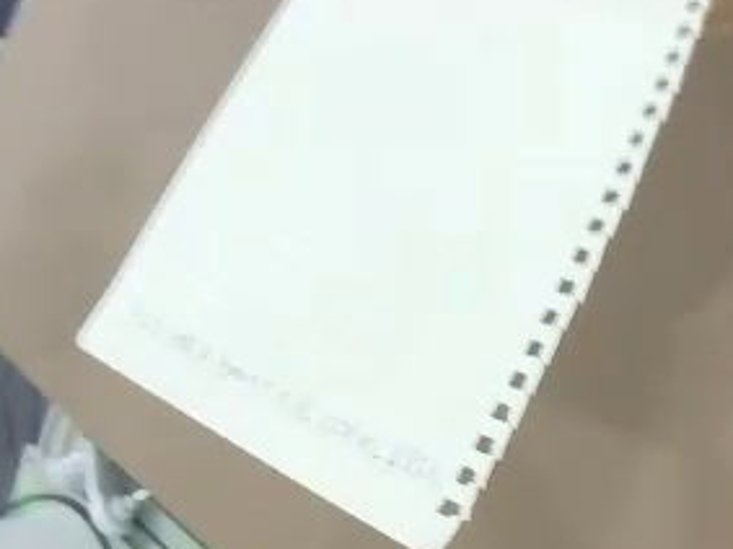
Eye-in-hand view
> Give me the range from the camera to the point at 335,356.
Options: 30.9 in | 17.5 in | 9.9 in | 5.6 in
9.9 in
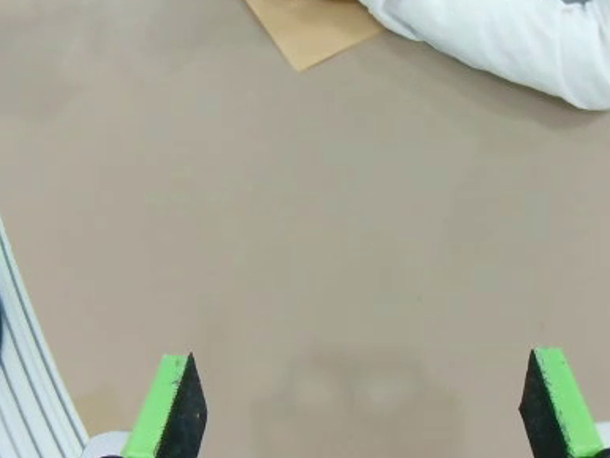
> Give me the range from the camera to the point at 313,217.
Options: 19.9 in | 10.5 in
19.9 in
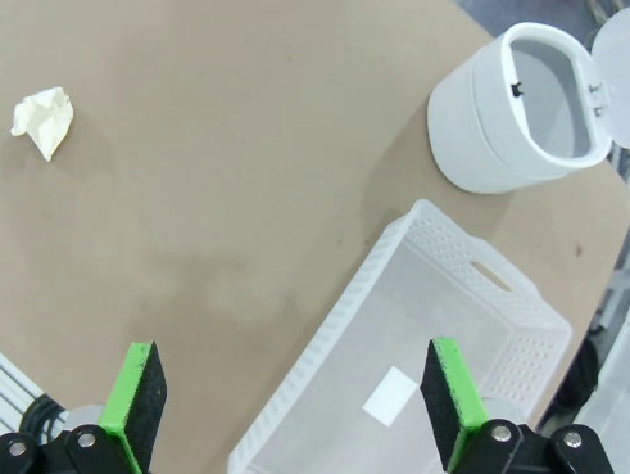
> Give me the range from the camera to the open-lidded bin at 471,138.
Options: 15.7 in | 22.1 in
15.7 in
